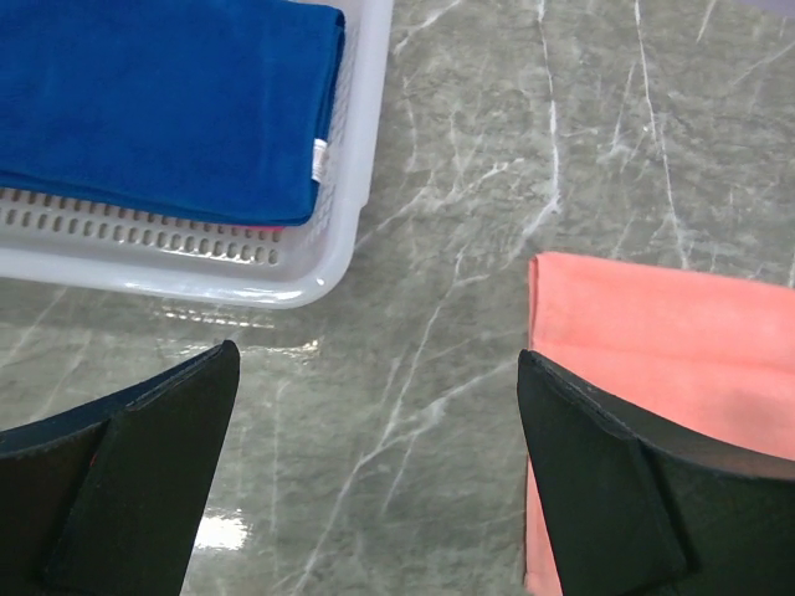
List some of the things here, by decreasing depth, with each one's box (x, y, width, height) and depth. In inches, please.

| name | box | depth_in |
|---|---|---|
| pink towel | [525, 253, 270, 343] | 15.8 |
| white plastic basket | [0, 0, 393, 308] | 12.7 |
| blue towel | [0, 0, 344, 226] | 11.9 |

